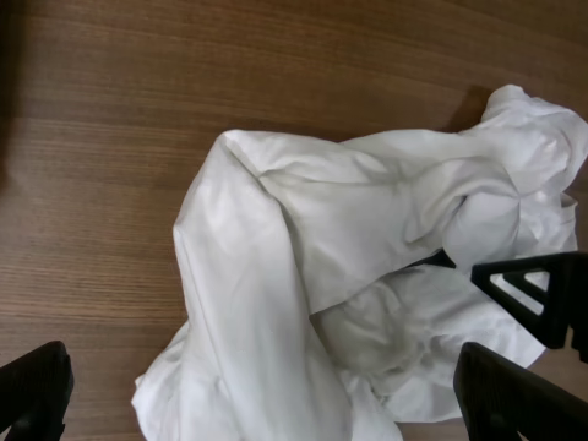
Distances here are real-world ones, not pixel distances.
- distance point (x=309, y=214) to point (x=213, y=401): 14.4 centimeters
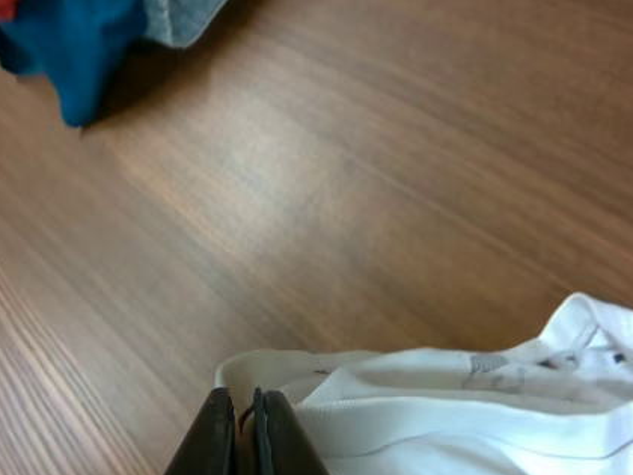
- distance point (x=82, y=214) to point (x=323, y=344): 20.3 centimeters
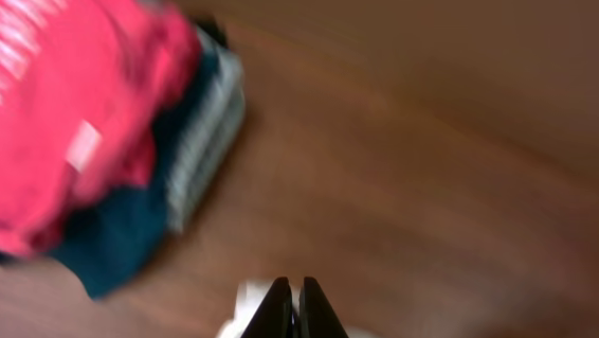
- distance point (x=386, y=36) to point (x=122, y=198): 34.2 centimeters
